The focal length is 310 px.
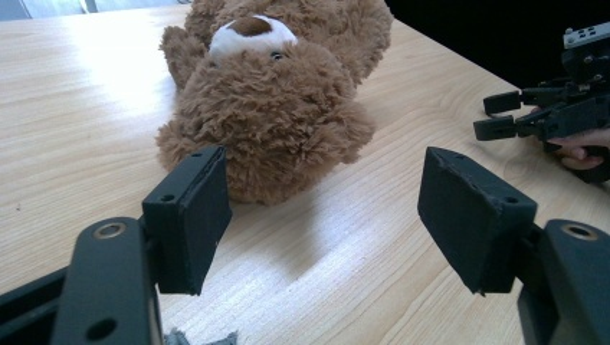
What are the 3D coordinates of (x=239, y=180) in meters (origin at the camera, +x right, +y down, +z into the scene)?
(-0.045, 0.005, 0.212)

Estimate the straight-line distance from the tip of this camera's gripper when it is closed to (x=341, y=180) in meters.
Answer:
0.185

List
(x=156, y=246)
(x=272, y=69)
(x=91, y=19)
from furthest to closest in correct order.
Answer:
(x=91, y=19) → (x=272, y=69) → (x=156, y=246)

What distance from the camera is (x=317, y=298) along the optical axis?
0.213 m

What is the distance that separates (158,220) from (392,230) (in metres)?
0.220

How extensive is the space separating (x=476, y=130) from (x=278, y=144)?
0.275m

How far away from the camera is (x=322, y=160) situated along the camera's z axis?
19.7 cm

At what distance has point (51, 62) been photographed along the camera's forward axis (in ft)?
1.087

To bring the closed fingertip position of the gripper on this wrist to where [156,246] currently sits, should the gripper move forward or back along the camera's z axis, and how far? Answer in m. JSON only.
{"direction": "back", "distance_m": 0.035}

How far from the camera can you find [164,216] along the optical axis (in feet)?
0.236

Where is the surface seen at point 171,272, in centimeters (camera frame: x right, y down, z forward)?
(-3.3, 2.5, 7.7)

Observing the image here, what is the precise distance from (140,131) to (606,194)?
0.493m

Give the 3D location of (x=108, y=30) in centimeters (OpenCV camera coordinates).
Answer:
(-25.0, -18.1, 39.3)

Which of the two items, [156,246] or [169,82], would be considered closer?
[156,246]

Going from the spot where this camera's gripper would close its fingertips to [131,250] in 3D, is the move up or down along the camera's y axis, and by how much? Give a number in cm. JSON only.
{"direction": "down", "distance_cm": 2.1}

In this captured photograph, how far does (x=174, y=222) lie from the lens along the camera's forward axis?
0.072 meters

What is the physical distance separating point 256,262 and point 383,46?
22.2 centimetres

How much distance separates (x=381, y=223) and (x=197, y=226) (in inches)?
8.20

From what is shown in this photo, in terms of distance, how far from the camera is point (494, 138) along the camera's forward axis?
1.161 ft

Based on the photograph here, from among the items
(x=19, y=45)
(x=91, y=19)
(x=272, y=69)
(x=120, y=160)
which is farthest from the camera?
(x=91, y=19)

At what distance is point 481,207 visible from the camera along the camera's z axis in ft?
0.251

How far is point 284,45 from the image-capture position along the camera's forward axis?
204 mm

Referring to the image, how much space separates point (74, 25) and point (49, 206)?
0.946 ft

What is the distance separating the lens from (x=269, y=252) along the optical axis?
0.229 meters

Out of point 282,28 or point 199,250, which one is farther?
point 282,28

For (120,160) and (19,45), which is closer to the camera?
(120,160)

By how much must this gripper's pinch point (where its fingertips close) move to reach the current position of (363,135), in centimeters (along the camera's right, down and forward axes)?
(3.3, -1.9, 9.4)
